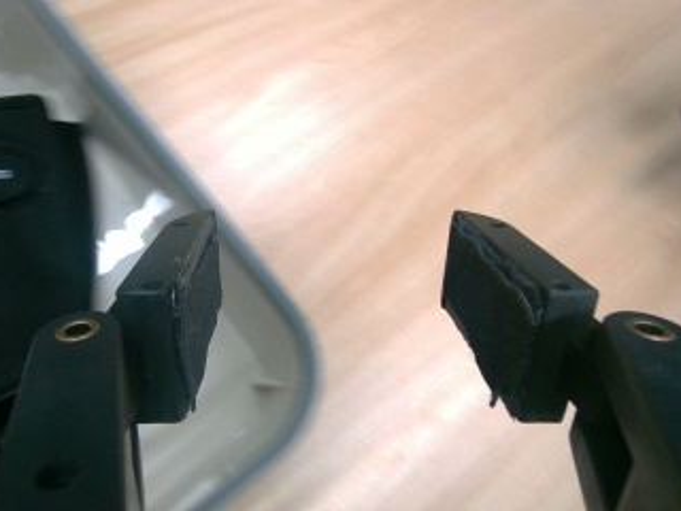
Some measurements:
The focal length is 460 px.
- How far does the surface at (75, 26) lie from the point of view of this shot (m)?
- 0.282 m
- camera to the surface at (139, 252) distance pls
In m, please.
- 0.247 m
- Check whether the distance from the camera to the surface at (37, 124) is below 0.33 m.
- Yes
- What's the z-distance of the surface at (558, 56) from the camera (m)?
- 0.389 m
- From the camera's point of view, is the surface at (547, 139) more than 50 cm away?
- No
